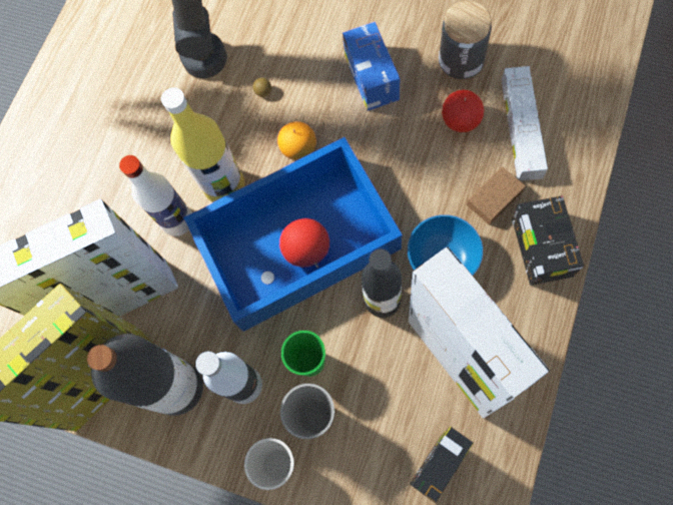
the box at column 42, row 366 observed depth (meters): 0.892
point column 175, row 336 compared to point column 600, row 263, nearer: point column 175, row 336
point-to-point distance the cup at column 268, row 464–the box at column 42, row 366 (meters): 0.379
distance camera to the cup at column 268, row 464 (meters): 1.083
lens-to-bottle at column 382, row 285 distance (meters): 0.987
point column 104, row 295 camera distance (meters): 1.077
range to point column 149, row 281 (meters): 1.107
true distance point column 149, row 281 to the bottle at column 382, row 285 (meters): 0.381
